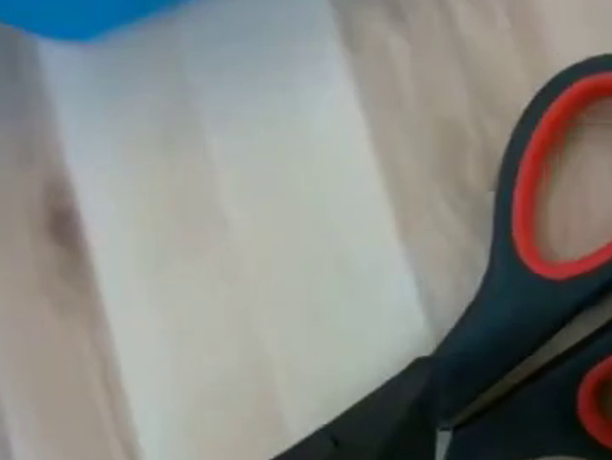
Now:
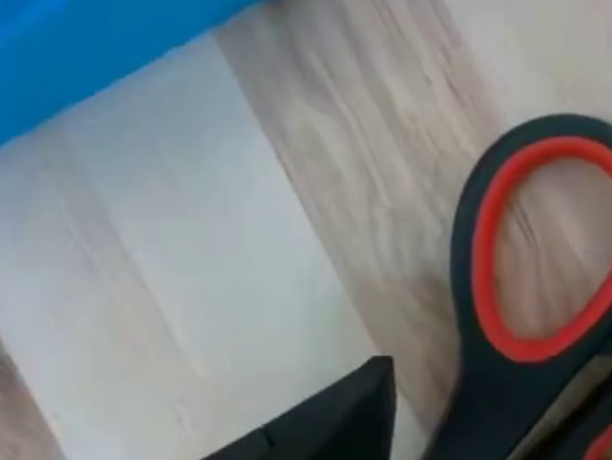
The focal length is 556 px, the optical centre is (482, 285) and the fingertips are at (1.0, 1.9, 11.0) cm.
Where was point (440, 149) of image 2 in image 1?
[495, 77]
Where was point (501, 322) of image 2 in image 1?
[532, 239]
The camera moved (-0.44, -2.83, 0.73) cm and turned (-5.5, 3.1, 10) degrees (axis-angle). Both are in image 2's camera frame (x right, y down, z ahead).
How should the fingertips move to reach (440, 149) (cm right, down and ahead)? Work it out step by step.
Same point in image 1: (495, 77)
Lens distortion: small
Corrected for the turn = (495, 77) rotated by (5.5, -3.1, -10) degrees = (422, 17)
Disparity in y = 17 - 149 = -132 px
Pixels from centre = 17 - 285 = -268 px
Depth = (focal length * move down - pixels from centre * move ahead) / disparity = (556 * (-2.83) - (-268) * 0.73) / (-132) = (-1573.48 - (-195.64)) / (-132) = -1377.84 / (-132) = 10.4 cm
Right of the camera = (x - centre x) * depth / focal length = (440 - 482) * 10.4 / 556 = -0.8 cm
Down from the camera = (y - centre y) * depth / focal length = (149 - 285) * 10.4 / 556 = -2.5 cm
From the fingertips = (right, down, depth) - fingertips = (-0.8, -2.5, 10.4) - (1.0, 1.9, 11.0) = (-1.8, -4.4, -0.6) cm
Would closing now pinch that exact spot? no
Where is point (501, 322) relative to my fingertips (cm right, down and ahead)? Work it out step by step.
Same point in image 1: (532, 239)
Lens distortion: small
Corrected for the turn = (532, 239) rotated by (5.5, -3.1, -10) degrees = (489, 180)
Disparity in y = 180 - 322 = -142 px
Pixels from centre = 180 - 285 = -105 px
Depth = (focal length * move down - pixels from centre * move ahead) / disparity = (556 * (-2.83) - (-105) * 0.73) / (-142) = (-1573.48 - (-76.65)) / (-142) = -1496.83 / (-142) = 10.5 cm
Right of the camera = (x - centre x) * depth / focal length = (501 - 482) * 10.5 / 556 = 0.4 cm
Down from the camera = (y - centre y) * depth / focal length = (322 - 285) * 10.5 / 556 = 0.7 cm
From the fingertips = (right, down, depth) - fingertips = (0.4, 0.7, 10.5) - (1.0, 1.9, 11.0) = (-0.6, -1.2, -0.5) cm
Would closing now pinch that exact spot? maybe
